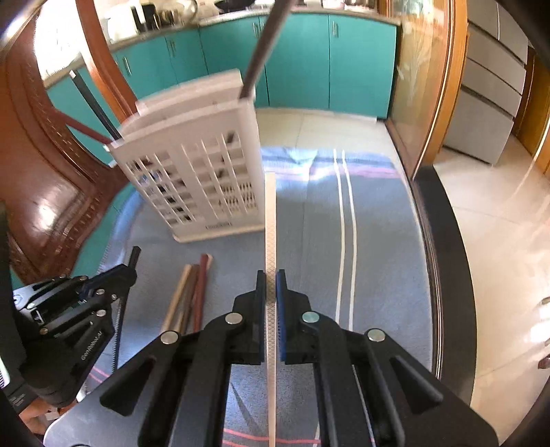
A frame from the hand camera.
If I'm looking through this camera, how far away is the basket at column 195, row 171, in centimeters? 18.4 cm or so.
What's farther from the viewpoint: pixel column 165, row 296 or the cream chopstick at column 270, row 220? The more distant is pixel column 165, row 296.
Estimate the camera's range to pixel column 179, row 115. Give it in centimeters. It's about 19.4 cm away.
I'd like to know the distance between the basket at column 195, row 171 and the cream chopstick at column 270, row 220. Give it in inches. They're about 4.0 in apart.
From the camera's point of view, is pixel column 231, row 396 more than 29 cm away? No
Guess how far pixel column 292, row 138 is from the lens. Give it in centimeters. Pixel column 292, row 138 sits about 115.8 cm away.
